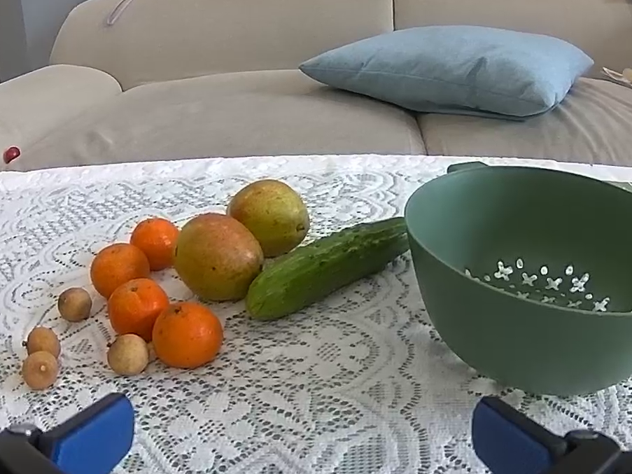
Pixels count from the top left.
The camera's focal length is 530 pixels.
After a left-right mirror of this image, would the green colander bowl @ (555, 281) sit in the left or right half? Left
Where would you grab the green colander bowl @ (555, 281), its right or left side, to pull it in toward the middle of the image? Left
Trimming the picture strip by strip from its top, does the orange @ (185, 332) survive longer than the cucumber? Yes
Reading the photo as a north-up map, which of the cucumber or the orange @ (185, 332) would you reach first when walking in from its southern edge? The orange
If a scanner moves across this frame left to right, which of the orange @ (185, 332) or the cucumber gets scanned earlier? The orange
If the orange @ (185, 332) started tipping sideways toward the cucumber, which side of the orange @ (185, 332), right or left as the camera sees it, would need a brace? Right
